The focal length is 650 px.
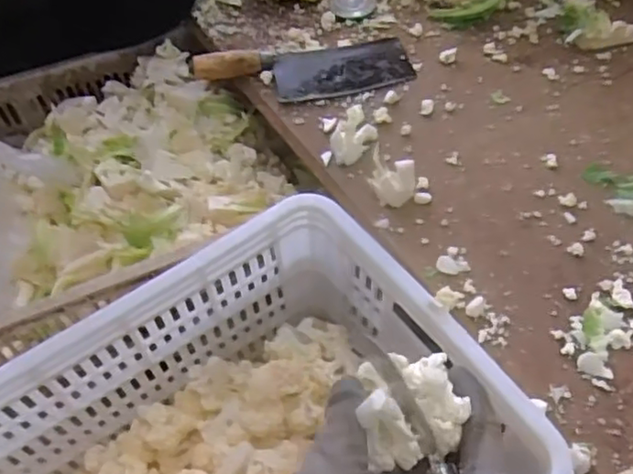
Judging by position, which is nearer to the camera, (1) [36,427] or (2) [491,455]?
(2) [491,455]

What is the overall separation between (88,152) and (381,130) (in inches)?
14.14

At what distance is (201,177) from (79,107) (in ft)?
0.70

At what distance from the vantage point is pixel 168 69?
34.07 inches

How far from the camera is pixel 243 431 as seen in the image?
2.189 feet

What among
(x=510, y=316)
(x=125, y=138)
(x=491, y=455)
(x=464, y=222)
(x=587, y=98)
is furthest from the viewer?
(x=125, y=138)

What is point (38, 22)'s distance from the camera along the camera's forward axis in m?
0.83

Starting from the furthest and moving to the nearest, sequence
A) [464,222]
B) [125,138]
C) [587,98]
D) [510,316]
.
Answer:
[125,138] → [587,98] → [464,222] → [510,316]

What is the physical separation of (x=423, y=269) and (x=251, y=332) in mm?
223

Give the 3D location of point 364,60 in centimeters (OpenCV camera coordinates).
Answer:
(5.6, -20.9, 77.3)

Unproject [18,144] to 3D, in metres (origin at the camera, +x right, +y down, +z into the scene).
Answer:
(-0.409, -0.128, 0.903)

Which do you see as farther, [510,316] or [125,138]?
[125,138]

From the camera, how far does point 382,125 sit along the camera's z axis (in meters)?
0.72

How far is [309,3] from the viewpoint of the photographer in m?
0.86

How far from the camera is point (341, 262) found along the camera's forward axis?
65.5 centimetres

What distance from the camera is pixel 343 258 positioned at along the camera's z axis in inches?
25.39

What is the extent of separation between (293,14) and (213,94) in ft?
0.48

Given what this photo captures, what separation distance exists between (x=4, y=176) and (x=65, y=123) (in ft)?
0.35

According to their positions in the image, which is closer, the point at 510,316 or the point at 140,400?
the point at 510,316

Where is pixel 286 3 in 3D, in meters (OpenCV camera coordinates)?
(-0.040, -0.307, 0.856)

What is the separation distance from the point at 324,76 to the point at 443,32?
169 millimetres

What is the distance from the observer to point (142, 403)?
67.7cm

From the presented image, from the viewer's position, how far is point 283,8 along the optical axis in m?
0.85
